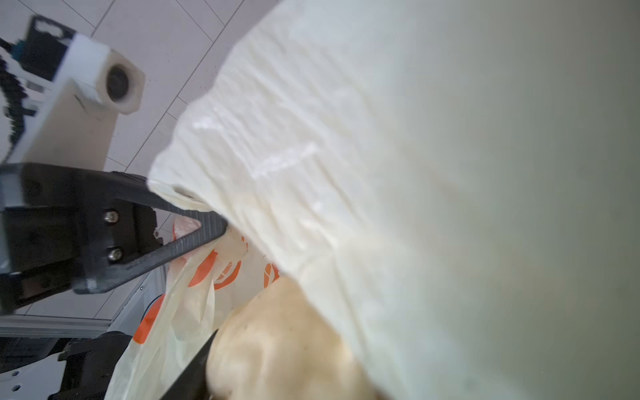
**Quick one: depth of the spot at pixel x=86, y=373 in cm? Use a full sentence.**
The camera sees the spot at pixel x=86, y=373 at a depth of 28.3 centimeters.

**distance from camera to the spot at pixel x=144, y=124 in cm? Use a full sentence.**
The spot at pixel x=144, y=124 lies at roughly 49.3 centimeters from the camera.

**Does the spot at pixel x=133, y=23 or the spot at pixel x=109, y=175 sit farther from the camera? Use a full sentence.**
Comparing the spot at pixel x=133, y=23 with the spot at pixel x=109, y=175, the object at greater depth is the spot at pixel x=133, y=23.

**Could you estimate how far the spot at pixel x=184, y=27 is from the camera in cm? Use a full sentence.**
From the lens, the spot at pixel x=184, y=27 is about 44.7 centimeters away.

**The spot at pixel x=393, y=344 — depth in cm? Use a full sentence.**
The distance between the lens and the spot at pixel x=393, y=344 is 6.4 centimeters.

